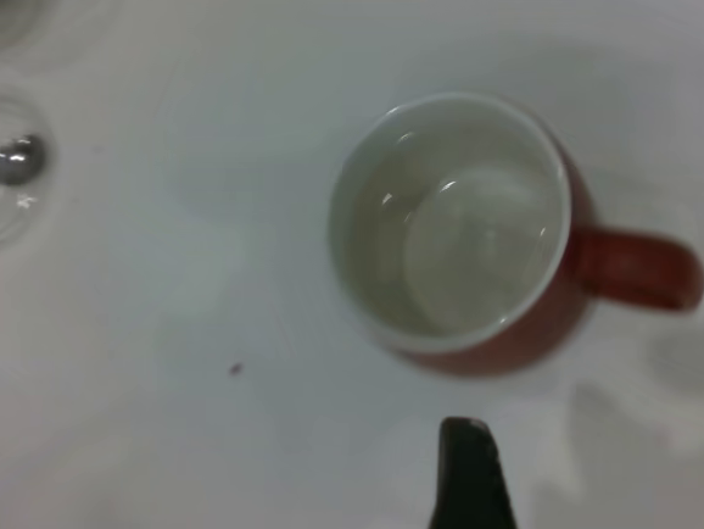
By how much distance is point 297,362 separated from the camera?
317mm

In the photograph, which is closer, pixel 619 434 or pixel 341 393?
pixel 619 434

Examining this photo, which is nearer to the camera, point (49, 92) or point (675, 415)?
point (675, 415)

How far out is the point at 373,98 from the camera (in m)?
0.322

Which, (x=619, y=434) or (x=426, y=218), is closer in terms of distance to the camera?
(x=619, y=434)

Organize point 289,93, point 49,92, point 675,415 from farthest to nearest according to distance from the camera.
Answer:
point 49,92
point 289,93
point 675,415

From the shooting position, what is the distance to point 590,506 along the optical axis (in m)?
0.273

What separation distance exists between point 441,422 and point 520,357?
0.132 feet

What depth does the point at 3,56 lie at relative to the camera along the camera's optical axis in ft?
1.304

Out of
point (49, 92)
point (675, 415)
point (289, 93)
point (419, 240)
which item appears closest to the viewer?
point (675, 415)

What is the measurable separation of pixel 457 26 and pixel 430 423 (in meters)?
0.165

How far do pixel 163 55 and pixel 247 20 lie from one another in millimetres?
47

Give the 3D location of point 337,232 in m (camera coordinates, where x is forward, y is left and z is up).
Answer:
(0.284, 0.005, 0.012)

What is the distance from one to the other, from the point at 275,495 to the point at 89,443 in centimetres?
9.7

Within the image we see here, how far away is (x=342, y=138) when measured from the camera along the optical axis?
324mm

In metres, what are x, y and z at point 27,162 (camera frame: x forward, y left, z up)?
(0.382, 0.167, 0.053)

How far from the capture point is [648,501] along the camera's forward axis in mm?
267

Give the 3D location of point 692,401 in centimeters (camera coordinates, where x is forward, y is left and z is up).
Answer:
(26.7, -12.0, -4.8)

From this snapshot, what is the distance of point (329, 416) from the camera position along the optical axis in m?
0.309

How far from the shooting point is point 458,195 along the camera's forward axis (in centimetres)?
30.3

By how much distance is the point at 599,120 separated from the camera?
291 mm

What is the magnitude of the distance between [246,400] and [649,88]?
206mm

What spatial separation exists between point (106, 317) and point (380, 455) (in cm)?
14.8
